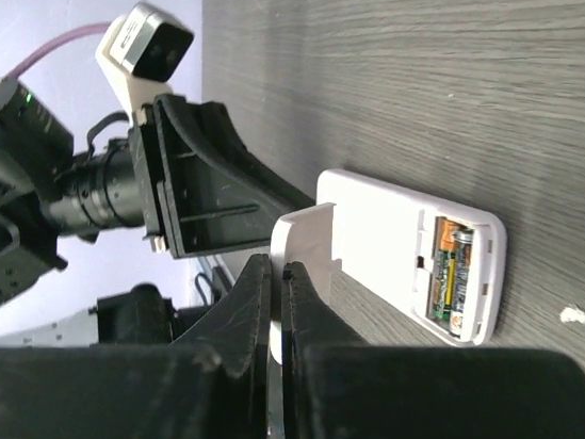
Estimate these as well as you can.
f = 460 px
The spot at <205, 279> sits 65.8 cm from the camera.
The distance between the lens and the spot at <317, 111> is 31.4 cm.
The front-to-back separation from the spot at <360, 260> back to the spot at <224, 233> is 3.8 cm.
In this image, the spot at <455, 116> is behind the white battery cover at <306, 238> by roughly 4.6 cm.
The straight-line distance between the white battery cover at <306, 238> and the spot at <224, 233> is 13.7 cm.
The spot at <541, 306> is at a depth of 16.1 cm.
Along the camera's viewing axis, the spot at <574, 129> is 14.5 cm out.
